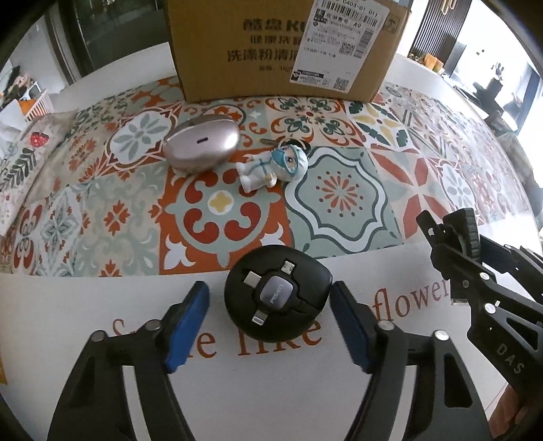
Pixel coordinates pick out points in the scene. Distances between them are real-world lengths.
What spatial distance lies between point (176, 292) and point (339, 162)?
16.4 centimetres

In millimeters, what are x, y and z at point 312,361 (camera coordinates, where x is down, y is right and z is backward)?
(82, 27, -111)

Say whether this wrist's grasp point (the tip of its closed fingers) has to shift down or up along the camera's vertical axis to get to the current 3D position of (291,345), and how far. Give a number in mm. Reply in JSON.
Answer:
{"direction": "down", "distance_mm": 35}

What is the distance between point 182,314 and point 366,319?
78mm

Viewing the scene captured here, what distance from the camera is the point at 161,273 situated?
0.413ft

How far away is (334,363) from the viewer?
110mm

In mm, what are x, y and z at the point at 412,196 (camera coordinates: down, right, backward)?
(-32, 135, -161)

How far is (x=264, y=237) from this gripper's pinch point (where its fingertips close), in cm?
3.2

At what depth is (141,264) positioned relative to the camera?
0.417ft

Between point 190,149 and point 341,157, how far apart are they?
12.7 cm

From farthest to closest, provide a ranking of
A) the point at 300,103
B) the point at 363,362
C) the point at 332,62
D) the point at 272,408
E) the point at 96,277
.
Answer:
the point at 300,103 → the point at 332,62 → the point at 96,277 → the point at 272,408 → the point at 363,362

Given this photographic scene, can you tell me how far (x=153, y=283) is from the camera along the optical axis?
123 millimetres

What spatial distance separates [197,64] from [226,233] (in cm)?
16.8

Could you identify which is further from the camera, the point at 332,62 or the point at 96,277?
the point at 332,62

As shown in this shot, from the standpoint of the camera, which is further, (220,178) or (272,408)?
(220,178)

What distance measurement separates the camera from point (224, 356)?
0.109 meters

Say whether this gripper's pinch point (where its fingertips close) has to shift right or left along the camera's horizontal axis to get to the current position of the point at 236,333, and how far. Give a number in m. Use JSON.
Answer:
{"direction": "left", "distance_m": 0.020}

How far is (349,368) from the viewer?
0.109 metres

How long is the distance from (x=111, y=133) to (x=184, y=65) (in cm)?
12.0

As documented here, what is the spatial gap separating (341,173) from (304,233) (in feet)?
0.214

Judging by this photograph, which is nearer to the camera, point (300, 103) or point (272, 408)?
point (272, 408)

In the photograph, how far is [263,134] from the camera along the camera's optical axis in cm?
17.7

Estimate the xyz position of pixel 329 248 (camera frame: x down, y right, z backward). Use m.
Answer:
(0.012, 0.041, -0.139)

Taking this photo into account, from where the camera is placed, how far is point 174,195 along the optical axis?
0.148 metres

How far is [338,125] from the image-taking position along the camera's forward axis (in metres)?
0.189

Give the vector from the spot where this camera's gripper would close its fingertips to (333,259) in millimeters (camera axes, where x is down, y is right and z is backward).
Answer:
(-16, 43, -5)

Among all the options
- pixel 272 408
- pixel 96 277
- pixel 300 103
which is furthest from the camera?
pixel 300 103
